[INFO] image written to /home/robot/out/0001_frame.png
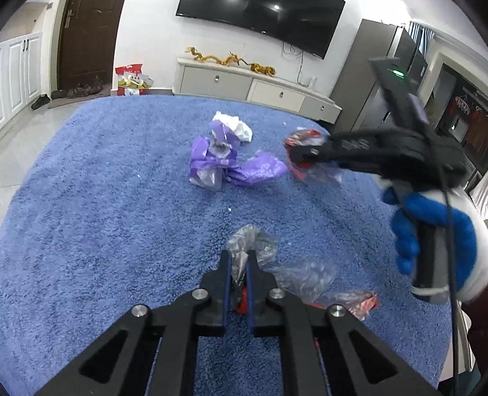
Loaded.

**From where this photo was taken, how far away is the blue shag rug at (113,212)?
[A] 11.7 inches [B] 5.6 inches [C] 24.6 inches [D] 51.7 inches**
B

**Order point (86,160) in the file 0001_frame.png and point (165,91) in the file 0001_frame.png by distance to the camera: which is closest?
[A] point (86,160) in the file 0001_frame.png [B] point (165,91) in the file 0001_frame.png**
A

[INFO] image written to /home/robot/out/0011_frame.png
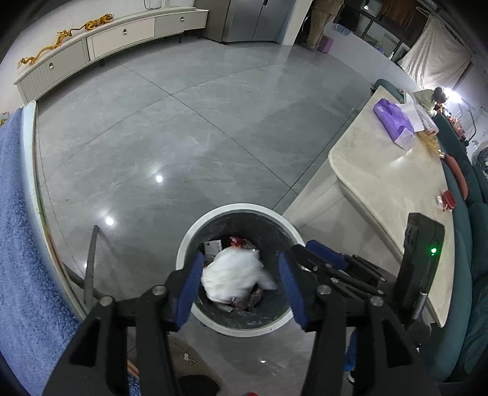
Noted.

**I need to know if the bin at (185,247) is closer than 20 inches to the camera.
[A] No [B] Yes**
B

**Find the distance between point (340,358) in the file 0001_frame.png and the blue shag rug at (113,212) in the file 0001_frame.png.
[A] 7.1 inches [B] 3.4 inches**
A

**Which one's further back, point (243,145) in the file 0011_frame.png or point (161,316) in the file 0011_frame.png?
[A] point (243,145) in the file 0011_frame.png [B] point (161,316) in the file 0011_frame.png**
A

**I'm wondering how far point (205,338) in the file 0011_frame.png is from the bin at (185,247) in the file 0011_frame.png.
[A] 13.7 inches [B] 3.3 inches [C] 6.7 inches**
A

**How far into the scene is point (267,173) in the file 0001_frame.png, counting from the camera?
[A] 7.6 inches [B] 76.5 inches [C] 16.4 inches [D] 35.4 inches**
A

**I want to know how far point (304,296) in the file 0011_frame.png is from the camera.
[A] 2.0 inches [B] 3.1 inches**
B

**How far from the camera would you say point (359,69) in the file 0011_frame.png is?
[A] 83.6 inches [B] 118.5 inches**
A

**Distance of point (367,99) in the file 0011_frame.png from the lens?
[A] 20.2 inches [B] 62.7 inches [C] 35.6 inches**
B

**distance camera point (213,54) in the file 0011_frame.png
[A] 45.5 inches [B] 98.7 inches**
A

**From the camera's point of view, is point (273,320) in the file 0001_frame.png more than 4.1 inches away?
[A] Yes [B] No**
B

